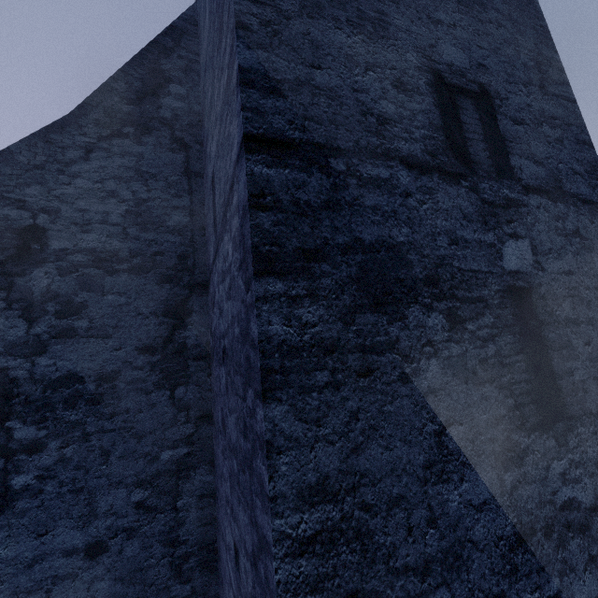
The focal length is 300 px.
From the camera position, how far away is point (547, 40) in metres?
3.05

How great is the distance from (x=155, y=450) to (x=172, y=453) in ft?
0.57

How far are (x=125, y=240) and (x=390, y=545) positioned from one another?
3.78m

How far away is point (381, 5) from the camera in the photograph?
218cm

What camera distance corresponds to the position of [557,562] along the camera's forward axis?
152 cm

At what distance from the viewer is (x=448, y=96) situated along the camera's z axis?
2.19m

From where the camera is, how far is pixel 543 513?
1.56 metres

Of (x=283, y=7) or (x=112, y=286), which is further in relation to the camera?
(x=112, y=286)

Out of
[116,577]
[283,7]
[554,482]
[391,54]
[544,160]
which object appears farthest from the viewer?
[116,577]

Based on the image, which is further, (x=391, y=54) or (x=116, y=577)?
(x=116, y=577)

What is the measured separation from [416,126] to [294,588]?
2.49m

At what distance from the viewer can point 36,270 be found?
3.18 m

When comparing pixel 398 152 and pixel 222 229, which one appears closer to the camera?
pixel 398 152

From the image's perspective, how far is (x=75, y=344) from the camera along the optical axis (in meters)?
3.14

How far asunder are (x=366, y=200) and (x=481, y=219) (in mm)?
888

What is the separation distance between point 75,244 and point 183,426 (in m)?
2.37

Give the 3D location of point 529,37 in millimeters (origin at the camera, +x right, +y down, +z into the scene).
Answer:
(2248, -2549, 2918)

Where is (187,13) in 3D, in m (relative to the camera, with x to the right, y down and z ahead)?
(-1.76, -4.49, 4.71)

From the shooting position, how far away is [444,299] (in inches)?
66.4

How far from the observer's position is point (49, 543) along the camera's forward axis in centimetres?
271

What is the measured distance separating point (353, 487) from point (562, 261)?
220cm

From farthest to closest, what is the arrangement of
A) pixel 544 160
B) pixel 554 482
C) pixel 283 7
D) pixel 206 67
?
pixel 206 67, pixel 544 160, pixel 283 7, pixel 554 482

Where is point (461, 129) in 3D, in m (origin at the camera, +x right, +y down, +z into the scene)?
(1.16, -1.22, 2.15)
